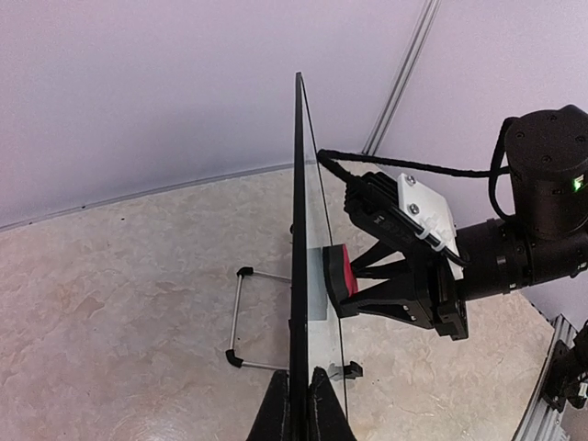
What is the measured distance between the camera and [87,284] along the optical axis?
0.377 m

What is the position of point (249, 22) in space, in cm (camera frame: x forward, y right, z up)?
(48.0, -7.8, 33.9)

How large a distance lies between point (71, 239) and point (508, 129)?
1.789 feet

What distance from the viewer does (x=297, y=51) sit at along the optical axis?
22.86 inches

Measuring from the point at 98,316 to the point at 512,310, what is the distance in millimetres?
760

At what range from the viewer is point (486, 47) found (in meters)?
0.619

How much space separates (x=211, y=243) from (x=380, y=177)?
372 millimetres

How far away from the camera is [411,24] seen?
2.318 feet

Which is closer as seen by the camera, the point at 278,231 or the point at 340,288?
the point at 340,288

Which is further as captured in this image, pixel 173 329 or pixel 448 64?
pixel 448 64

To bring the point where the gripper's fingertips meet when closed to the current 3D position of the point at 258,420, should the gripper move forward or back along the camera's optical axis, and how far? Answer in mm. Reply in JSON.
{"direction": "back", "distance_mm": 28}

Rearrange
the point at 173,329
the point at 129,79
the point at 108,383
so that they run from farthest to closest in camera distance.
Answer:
1. the point at 129,79
2. the point at 173,329
3. the point at 108,383

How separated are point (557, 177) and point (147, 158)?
1.894 feet

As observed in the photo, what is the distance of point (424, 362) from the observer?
1.424 ft

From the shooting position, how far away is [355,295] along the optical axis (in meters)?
0.259

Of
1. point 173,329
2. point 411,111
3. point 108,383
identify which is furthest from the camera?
point 411,111

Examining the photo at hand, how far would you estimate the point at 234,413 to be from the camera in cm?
31.6

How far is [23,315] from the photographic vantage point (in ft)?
0.997

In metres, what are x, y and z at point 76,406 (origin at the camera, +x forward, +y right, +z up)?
(0.258, -0.239, -0.203)

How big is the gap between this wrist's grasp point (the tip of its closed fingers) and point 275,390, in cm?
1.7

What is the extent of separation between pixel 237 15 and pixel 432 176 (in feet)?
2.115

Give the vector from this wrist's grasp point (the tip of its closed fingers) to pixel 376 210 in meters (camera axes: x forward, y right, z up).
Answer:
(0.084, 0.044, 0.056)

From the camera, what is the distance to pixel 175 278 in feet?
1.418

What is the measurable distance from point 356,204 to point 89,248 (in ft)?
1.375

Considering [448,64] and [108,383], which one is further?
[448,64]

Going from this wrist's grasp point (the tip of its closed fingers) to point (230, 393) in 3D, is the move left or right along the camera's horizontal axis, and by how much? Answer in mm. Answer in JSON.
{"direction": "left", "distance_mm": 76}

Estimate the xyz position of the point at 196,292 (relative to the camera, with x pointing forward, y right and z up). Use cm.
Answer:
(42.6, -13.6, -9.8)
